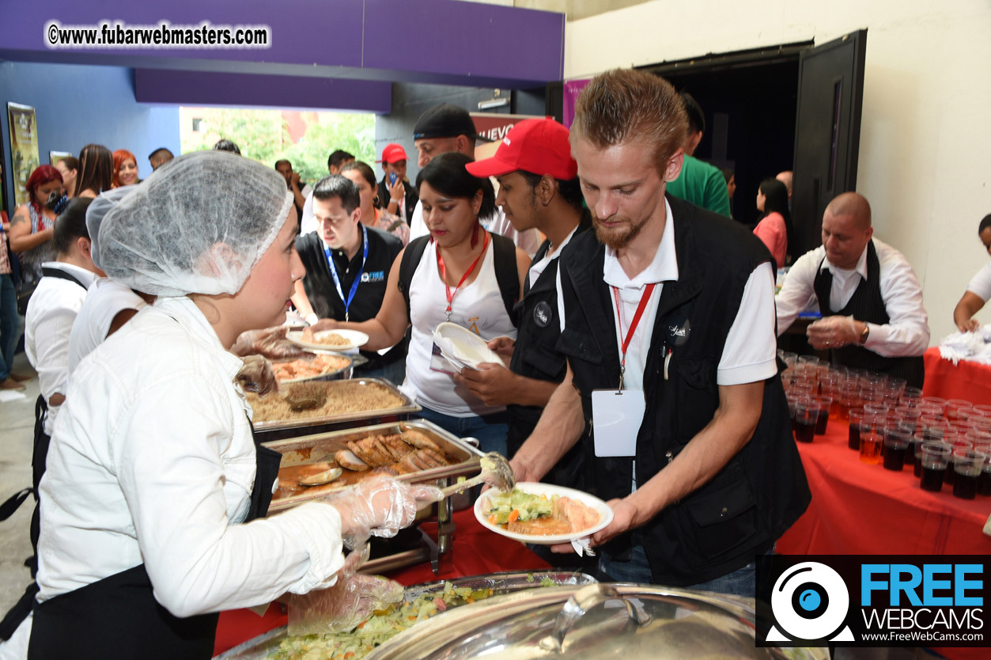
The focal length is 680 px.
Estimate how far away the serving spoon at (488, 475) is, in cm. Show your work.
Opposite edges: (442, 488), (514, 483)
Physical size across the view ≈ 15.8 cm
Apparent size = √((514 - 442)² + (488 - 483)²) = 72 px
Depth = focal length · physical size / apparent size = 680 · 15.8 / 72 = 149.2 cm
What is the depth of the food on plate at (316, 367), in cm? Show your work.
Opposite edges: (275, 375), (350, 359)
Physical size across the view ≈ 33.3 cm
Apparent size = √((350 - 275)² + (375 - 359)²) = 77 px
Depth = focal length · physical size / apparent size = 680 · 33.3 / 77 = 294.1 cm
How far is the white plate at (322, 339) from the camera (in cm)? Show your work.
Opposite edges: (286, 337), (368, 337)
Physical size across the view ≈ 36.4 cm
Apparent size = 368 - 286 = 82 px
Depth = focal length · physical size / apparent size = 680 · 36.4 / 82 = 301.9 cm
